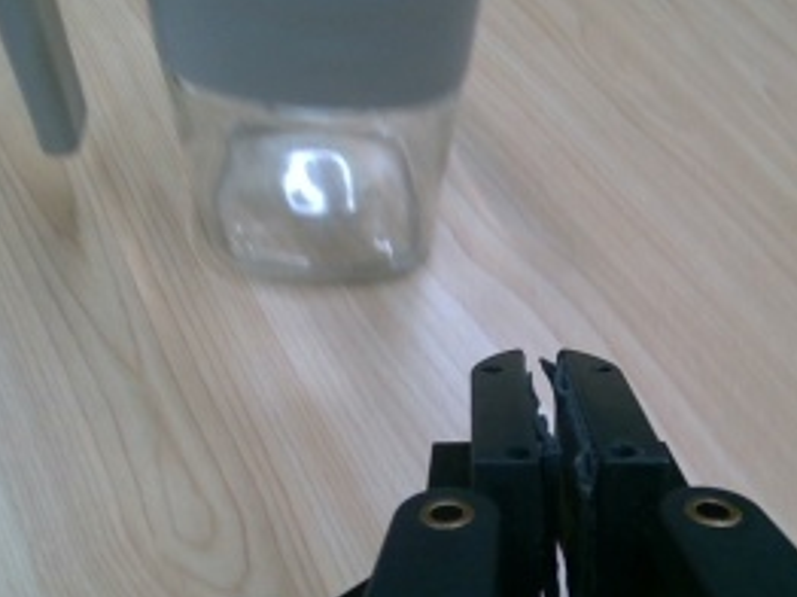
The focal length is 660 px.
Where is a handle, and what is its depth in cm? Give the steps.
Position in the image: (62, 120)
Edges: (15, 79), (72, 59)
Size in pixels = sqrt((72 - 15)**2 + (79 - 59)**2) = 60 px
True size ~ 1.4 cm
Distance = focal length * true size / size in pixels = 660 * 1.4 / 60 = 15.4 cm
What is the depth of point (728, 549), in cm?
6.4
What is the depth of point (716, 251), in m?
0.25
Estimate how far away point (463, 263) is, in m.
0.22
